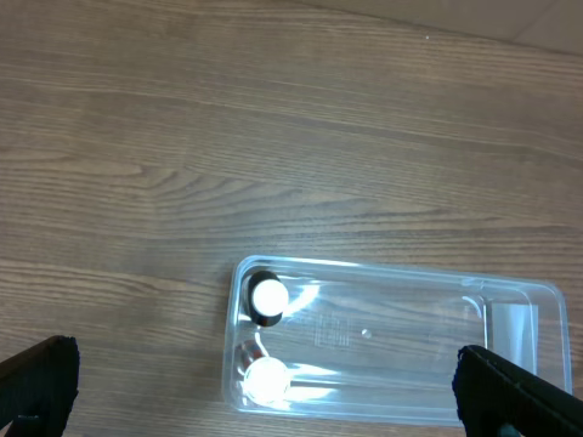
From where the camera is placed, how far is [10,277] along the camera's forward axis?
1.278 feet

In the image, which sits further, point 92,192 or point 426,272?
point 426,272

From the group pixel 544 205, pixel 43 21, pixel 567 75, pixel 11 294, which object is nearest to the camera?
pixel 11 294

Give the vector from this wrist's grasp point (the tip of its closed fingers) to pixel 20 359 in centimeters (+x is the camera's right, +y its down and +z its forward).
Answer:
(-4.6, -0.6, -2.2)

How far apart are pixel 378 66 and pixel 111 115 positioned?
34.5 cm

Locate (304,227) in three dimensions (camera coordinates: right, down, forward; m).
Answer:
(0.014, 0.011, 0.463)

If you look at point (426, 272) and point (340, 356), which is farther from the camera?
point (426, 272)

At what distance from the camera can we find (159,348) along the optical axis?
1.326 feet

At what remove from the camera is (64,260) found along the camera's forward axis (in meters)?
0.403

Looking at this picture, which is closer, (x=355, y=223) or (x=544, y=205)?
(x=355, y=223)

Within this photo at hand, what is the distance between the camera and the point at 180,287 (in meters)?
0.422

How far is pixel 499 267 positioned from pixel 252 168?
32.8 cm

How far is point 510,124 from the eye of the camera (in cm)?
55.0

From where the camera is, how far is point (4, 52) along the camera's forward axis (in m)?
0.437

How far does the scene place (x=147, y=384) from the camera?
0.395 meters

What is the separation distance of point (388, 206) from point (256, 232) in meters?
0.164

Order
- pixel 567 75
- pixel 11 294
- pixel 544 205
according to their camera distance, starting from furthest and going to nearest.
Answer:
pixel 567 75, pixel 544 205, pixel 11 294

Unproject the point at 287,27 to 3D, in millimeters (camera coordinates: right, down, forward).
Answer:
(-6, -251, 517)

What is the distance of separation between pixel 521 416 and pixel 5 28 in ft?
1.946

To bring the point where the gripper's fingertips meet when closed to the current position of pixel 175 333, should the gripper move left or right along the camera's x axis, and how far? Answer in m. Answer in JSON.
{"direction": "left", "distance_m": 0.116}

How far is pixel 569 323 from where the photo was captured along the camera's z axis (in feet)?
1.652

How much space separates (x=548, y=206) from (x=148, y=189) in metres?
0.505

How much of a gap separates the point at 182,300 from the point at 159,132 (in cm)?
19.5

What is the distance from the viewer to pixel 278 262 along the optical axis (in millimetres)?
449

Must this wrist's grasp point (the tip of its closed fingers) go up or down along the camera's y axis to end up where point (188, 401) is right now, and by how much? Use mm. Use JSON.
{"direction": "down", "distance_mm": 155}

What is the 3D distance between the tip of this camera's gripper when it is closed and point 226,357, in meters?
0.346

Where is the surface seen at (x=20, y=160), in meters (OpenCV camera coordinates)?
(-0.301, -0.064, 0.416)
